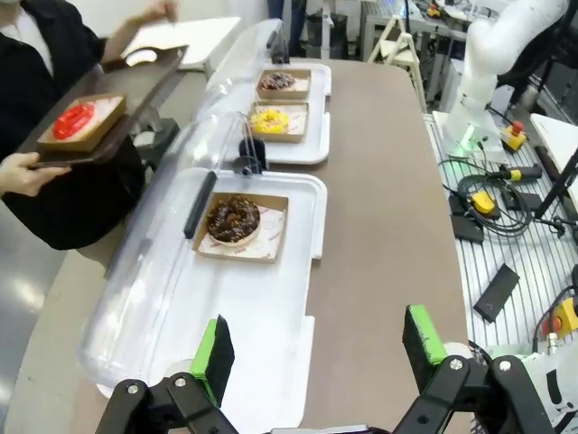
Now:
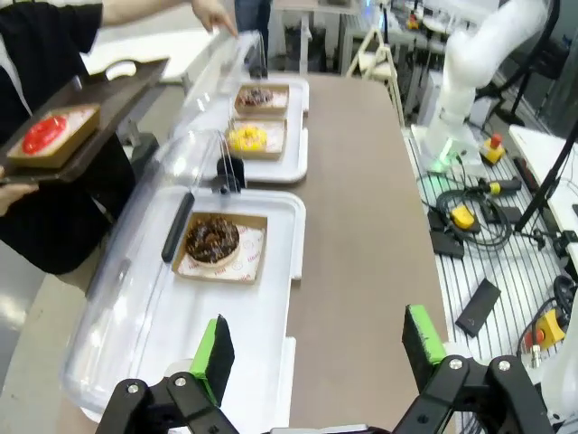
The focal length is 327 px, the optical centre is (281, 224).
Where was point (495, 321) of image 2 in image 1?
[513, 307]
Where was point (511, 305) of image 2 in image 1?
[529, 291]
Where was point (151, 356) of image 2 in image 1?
[170, 333]
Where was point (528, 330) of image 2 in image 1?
[545, 317]
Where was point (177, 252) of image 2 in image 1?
[198, 231]
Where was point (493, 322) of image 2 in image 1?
[511, 308]
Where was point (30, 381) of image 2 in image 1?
[49, 364]
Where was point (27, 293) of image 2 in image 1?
[46, 276]
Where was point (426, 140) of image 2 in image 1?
[448, 126]
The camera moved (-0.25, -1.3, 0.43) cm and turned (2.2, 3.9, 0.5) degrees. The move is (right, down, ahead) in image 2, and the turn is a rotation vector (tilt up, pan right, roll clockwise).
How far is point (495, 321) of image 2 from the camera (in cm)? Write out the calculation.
Same point in image 1: (513, 307)
Lens distortion: too large to triangulate
Estimated depth: about 66.0 cm
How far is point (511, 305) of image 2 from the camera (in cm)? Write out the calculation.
Same point in image 1: (529, 291)
Lens distortion: too large to triangulate
Estimated depth: about 68.1 cm
